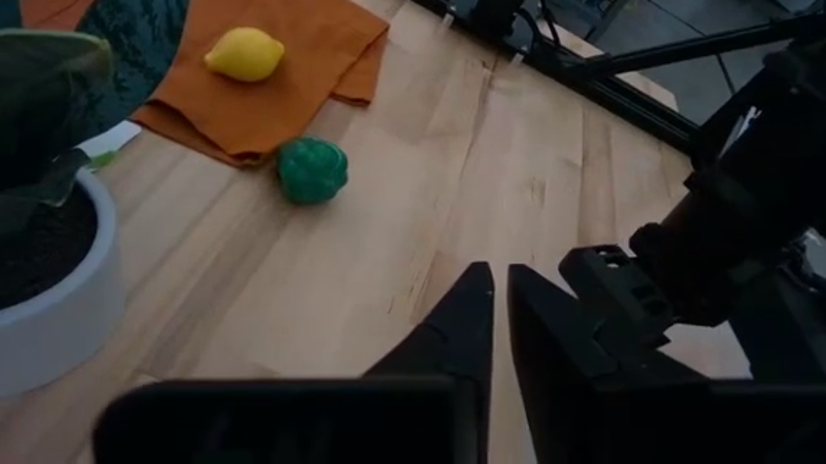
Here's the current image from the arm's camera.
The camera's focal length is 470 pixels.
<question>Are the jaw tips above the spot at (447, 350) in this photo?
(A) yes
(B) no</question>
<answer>A</answer>
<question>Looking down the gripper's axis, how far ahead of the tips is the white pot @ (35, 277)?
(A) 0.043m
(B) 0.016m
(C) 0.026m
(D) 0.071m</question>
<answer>D</answer>
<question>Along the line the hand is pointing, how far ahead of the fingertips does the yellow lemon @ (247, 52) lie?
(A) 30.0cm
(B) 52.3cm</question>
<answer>A</answer>
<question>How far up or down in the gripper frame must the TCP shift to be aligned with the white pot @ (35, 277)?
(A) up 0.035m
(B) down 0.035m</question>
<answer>B</answer>
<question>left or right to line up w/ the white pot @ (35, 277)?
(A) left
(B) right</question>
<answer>A</answer>
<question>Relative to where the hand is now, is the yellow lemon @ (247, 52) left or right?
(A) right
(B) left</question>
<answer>B</answer>
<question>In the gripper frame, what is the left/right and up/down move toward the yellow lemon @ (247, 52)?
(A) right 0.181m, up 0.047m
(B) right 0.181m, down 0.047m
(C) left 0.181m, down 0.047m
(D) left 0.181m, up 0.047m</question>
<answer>D</answer>
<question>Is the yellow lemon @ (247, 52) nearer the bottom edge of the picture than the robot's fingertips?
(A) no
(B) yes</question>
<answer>A</answer>
